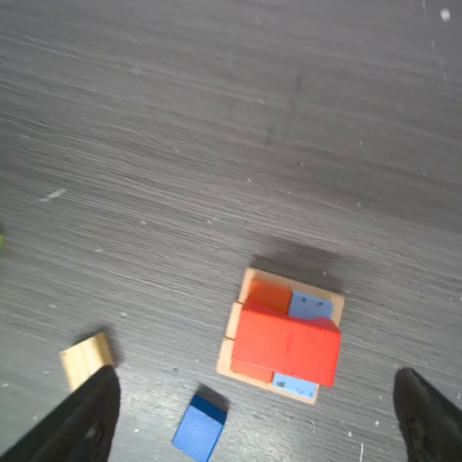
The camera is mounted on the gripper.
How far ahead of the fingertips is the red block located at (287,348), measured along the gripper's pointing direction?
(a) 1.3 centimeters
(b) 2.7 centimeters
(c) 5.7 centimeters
c
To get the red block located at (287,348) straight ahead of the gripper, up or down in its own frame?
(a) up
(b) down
b
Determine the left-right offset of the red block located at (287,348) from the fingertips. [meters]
0.017 meters right.
